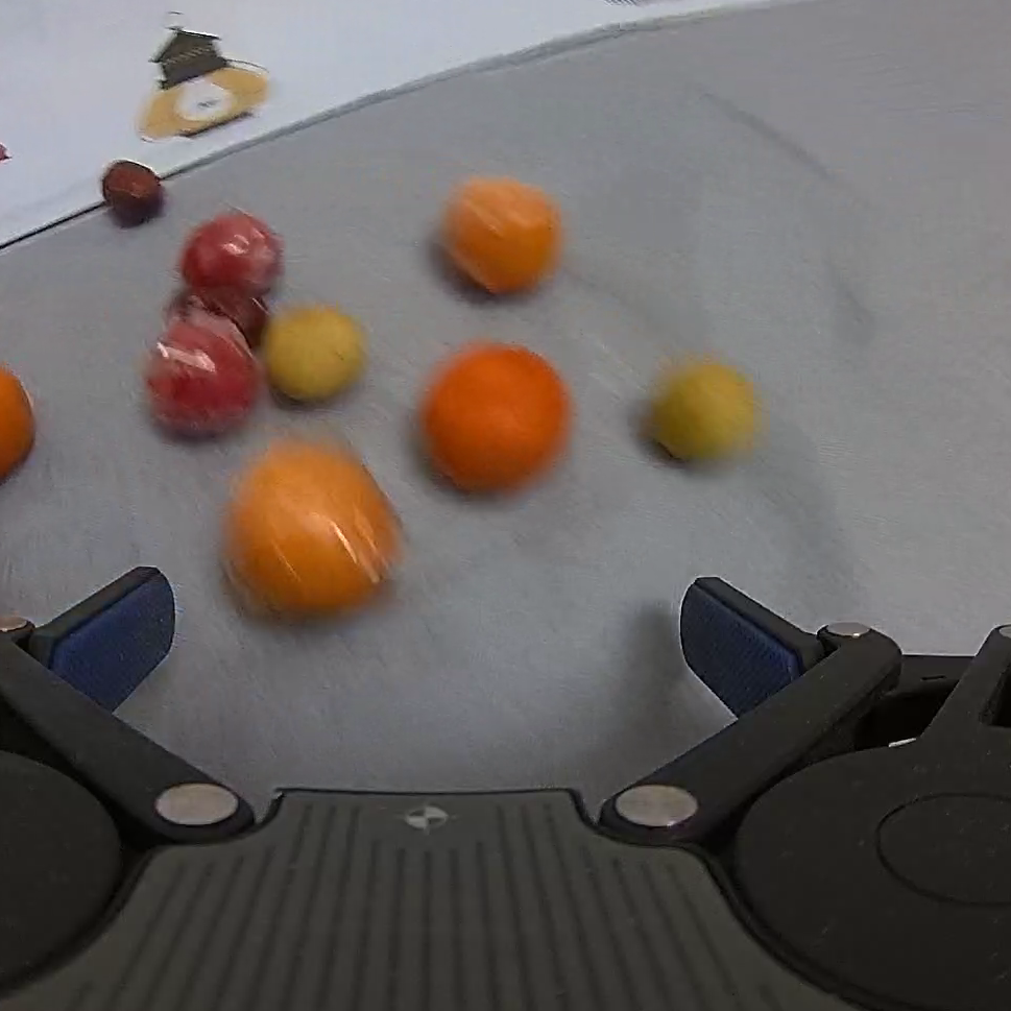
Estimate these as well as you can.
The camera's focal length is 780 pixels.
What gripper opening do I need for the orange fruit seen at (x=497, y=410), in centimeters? 3.6 centimeters.
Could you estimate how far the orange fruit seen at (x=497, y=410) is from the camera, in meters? 0.183 meters.
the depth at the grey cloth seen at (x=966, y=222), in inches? 9.4 inches.
